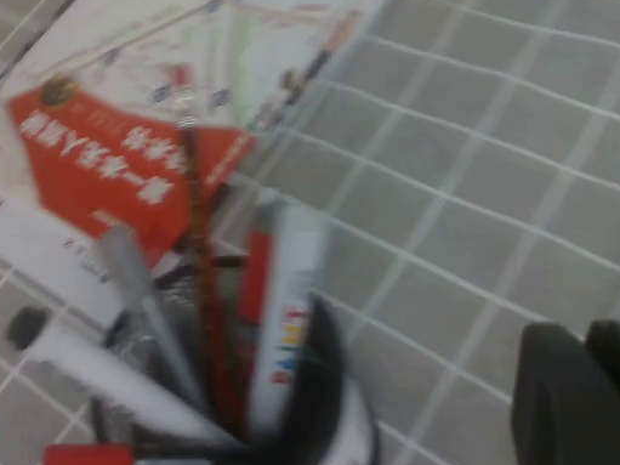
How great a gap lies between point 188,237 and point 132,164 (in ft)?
0.183

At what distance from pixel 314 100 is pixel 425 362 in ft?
0.569

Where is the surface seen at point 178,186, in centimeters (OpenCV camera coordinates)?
(-7.1, -2.5, 39.7)

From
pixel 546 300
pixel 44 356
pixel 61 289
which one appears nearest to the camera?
pixel 44 356

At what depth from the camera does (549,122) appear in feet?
1.259

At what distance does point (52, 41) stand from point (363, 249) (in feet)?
0.862

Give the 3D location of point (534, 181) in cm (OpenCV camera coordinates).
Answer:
(11.1, -2.5, 36.9)

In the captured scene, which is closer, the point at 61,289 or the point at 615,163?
the point at 615,163

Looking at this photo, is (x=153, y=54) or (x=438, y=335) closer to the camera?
(x=438, y=335)

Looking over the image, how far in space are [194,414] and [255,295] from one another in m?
0.051

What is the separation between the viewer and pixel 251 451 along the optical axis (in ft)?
0.870

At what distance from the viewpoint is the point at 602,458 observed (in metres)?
0.083

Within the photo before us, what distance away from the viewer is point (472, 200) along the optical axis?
0.371 metres

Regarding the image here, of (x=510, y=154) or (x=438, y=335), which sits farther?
(x=510, y=154)

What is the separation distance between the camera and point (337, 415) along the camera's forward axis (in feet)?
0.817

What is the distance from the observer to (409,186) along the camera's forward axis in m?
0.384

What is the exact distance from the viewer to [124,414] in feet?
0.822

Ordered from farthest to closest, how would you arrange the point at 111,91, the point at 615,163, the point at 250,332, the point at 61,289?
the point at 111,91 > the point at 61,289 > the point at 615,163 > the point at 250,332

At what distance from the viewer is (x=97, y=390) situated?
9.44 inches

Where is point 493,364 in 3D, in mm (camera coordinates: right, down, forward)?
(81, 59, 326)

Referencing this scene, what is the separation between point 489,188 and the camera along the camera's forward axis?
372 millimetres

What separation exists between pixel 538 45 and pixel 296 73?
5.29 inches
